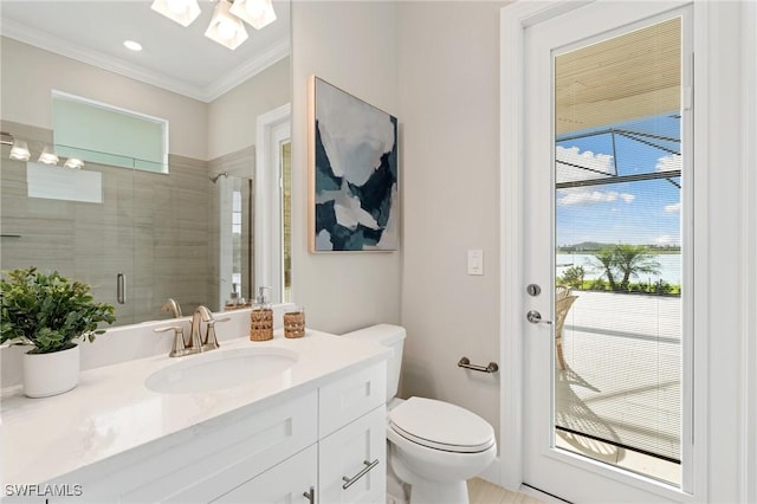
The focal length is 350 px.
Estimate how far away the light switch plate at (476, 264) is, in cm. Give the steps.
Opposite edges: (475, 249), (475, 275)
Real size ~ 12.9 cm
Apparent size = 275 - 249 = 26 px
Depth = focal length * real size / apparent size = 350 * 12.9 / 26 = 173.7 cm
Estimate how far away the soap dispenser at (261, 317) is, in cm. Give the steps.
Opposite edges: (261, 285), (261, 341)
Real size ~ 19.1 cm
Apparent size = 341 - 285 = 56 px
Depth = focal length * real size / apparent size = 350 * 19.1 / 56 = 119.4 cm
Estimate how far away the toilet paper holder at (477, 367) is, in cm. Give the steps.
Opposite edges: (457, 362), (498, 369)
Real size ~ 20.1 cm
Apparent size = sqrt((498 - 457)**2 + (369 - 362)**2) = 42 px
Depth = focal length * real size / apparent size = 350 * 20.1 / 42 = 167.5 cm
